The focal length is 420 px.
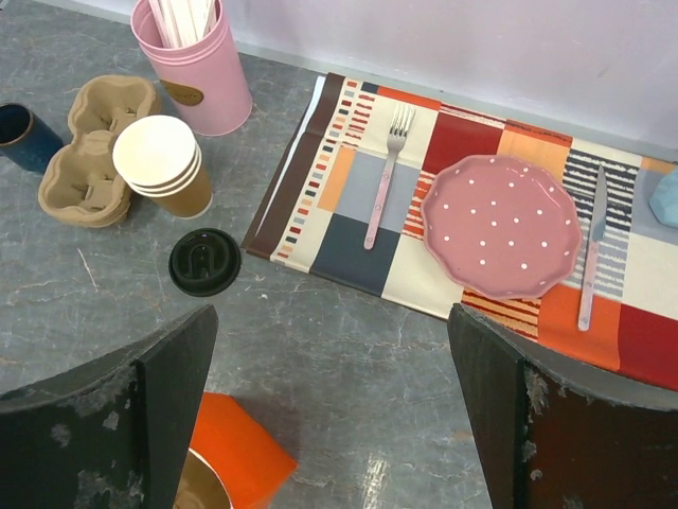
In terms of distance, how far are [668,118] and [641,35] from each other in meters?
0.14

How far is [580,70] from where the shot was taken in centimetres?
53.0

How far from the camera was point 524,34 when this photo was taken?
20.05 inches

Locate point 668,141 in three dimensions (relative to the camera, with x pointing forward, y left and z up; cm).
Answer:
(58.3, -47.2, 16.2)

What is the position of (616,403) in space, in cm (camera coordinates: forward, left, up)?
(6.2, -4.2, -2.3)

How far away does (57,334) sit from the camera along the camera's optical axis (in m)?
0.50

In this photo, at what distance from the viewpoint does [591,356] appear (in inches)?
18.45

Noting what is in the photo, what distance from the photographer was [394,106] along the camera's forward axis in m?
0.59

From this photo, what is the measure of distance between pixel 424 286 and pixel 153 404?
43.3 cm

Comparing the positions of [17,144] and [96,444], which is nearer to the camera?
[96,444]

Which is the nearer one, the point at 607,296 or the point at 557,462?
the point at 557,462

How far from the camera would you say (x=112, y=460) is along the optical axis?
8.1 centimetres

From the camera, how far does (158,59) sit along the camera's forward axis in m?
0.46

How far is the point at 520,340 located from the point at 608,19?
527mm

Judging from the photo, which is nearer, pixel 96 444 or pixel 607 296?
pixel 96 444

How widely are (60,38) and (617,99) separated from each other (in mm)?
840

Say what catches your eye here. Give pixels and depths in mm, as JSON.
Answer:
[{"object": "dark blue mug", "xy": [16, 127], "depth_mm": 534}, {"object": "placemat", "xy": [350, 227], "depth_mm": 535}, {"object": "loose black lid", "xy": [203, 262], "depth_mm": 508}, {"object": "pink plate", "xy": [500, 225], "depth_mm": 522}, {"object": "cardboard carrier", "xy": [90, 159], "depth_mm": 524}]

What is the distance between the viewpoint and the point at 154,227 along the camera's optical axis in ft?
1.78
